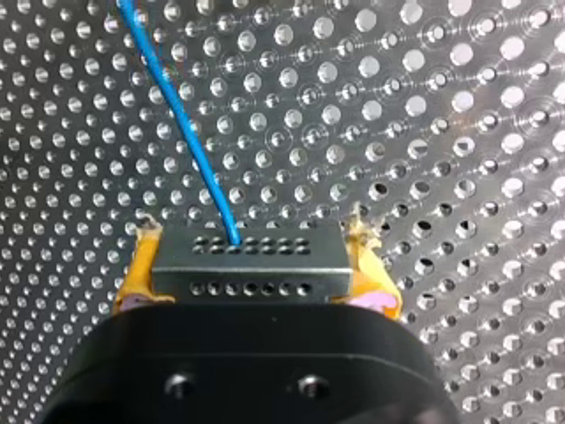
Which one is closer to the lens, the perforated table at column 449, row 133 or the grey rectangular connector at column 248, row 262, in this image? The grey rectangular connector is closer to the camera.
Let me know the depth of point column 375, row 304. The camera is 12 centimeters from point column 375, row 304.
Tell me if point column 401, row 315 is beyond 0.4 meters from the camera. No
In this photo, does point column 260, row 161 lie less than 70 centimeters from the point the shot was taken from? Yes
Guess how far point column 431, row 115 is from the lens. The depth is 25 centimeters.
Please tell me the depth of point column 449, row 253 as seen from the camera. Looks like 27 centimeters.
